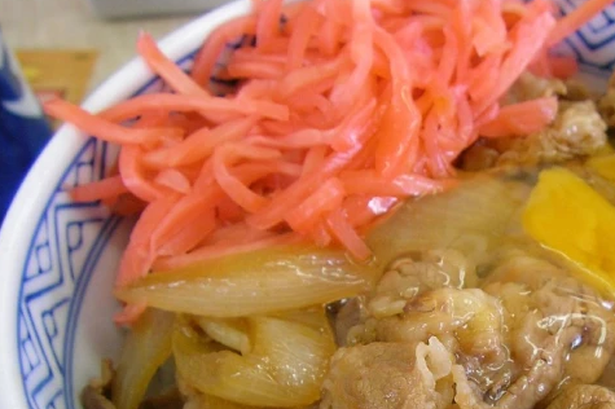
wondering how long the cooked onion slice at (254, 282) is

1.7 inches.

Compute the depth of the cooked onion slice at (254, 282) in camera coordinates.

7.6 inches.

